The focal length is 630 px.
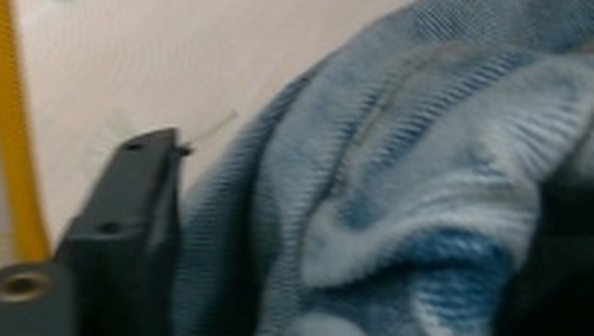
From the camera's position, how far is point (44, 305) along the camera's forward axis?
0.063 m

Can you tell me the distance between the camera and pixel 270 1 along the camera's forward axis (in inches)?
11.29

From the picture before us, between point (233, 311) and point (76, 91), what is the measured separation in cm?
19.6

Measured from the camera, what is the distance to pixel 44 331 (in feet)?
0.196

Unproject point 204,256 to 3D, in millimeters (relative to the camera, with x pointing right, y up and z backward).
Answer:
(-14, -13, -94)

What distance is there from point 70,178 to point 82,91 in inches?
1.81

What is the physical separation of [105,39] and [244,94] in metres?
0.078

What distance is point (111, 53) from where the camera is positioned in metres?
0.275

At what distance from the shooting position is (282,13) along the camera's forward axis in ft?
0.924

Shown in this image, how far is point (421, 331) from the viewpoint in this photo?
0.066 metres

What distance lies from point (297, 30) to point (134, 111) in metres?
0.079

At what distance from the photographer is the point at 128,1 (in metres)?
0.296

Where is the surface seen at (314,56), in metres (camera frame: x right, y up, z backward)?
(0.007, 0.047, -0.263)

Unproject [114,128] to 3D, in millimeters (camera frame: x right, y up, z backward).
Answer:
(-74, 16, -248)

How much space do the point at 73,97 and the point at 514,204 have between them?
8.98 inches

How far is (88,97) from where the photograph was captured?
0.260 meters

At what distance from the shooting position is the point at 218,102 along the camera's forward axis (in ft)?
0.828
